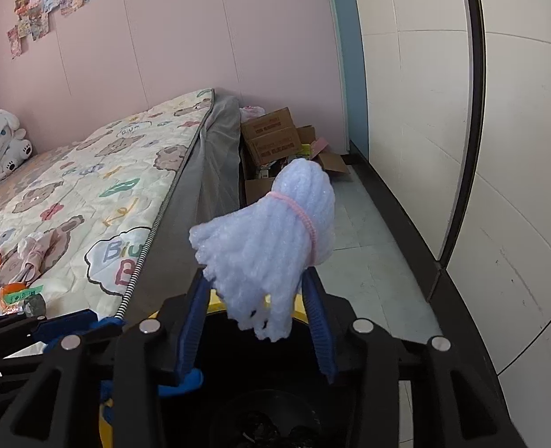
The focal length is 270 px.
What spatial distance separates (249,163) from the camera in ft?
4.741

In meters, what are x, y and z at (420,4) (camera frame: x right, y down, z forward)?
(0.398, -0.560, 0.457)

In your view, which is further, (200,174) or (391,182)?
(391,182)

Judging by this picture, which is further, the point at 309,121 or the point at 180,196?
the point at 309,121

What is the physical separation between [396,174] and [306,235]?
3.246 feet

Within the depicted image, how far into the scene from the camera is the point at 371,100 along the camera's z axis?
1066 millimetres

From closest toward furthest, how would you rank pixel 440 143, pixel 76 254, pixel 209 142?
pixel 76 254, pixel 440 143, pixel 209 142

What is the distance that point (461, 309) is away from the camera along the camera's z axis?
576 mm

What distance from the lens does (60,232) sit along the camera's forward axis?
0.410 meters

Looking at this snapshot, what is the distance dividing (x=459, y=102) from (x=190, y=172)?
2.192ft

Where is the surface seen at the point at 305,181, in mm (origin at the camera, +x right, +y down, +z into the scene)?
(16, -21, 137)

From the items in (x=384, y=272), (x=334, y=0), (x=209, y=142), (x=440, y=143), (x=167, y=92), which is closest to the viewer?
(x=440, y=143)

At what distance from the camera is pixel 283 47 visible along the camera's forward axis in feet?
4.266

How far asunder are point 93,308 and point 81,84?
6.028 ft

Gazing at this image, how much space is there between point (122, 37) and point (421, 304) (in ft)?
6.720

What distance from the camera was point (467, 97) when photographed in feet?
1.449

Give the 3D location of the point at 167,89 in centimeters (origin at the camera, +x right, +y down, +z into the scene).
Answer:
(-65.3, -81.6, 141.8)

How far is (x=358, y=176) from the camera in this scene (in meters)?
1.564

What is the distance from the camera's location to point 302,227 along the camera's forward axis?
0.129 metres

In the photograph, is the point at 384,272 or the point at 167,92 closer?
the point at 384,272

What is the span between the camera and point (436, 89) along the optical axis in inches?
21.82

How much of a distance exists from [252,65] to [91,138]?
41.67 inches

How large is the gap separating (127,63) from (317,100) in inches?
48.01
